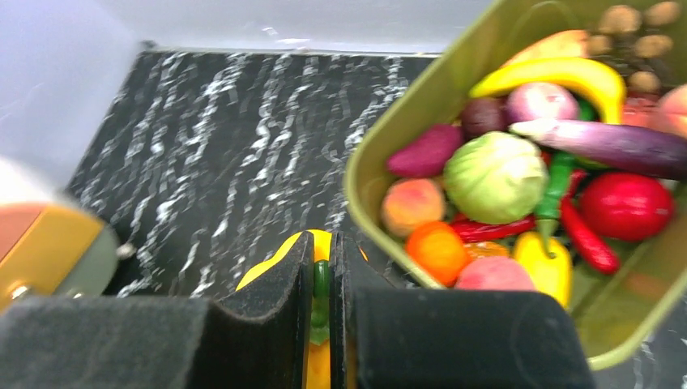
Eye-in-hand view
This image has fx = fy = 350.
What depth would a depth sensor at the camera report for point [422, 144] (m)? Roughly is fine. 0.40
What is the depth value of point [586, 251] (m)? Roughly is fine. 0.37
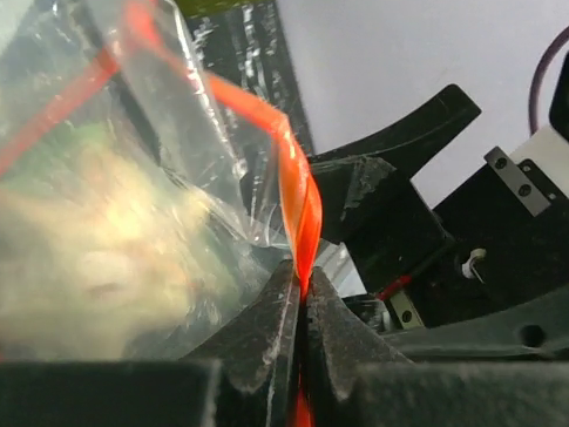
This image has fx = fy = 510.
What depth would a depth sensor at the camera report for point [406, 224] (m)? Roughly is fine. 0.25
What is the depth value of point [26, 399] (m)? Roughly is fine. 0.03
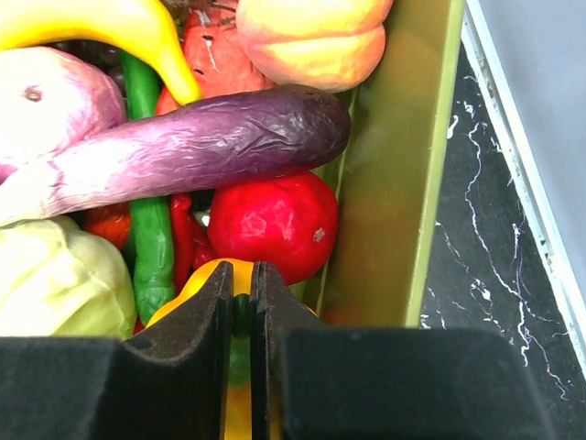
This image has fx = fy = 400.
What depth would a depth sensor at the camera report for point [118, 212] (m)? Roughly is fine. 0.23
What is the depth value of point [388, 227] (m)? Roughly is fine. 0.16
